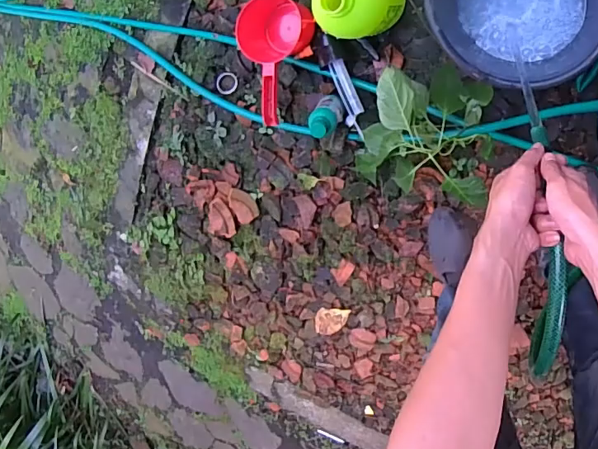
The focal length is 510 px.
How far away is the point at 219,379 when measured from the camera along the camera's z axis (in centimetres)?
160.6

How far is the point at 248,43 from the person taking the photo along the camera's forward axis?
0.998m

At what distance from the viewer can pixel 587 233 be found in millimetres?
399

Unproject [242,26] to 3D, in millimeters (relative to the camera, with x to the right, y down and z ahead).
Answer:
(-135, -387, 967)

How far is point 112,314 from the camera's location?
1.687m

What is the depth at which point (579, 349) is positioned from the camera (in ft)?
2.276

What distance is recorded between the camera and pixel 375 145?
0.867 meters

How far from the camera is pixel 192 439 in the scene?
1802mm

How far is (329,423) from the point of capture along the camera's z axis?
149.8 centimetres

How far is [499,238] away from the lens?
44.0 cm

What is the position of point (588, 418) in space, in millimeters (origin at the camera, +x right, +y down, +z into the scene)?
(388, 275, 585)

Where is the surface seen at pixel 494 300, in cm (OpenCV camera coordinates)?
(17.0, 6.7, 41.9)

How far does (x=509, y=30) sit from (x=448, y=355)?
0.644 m
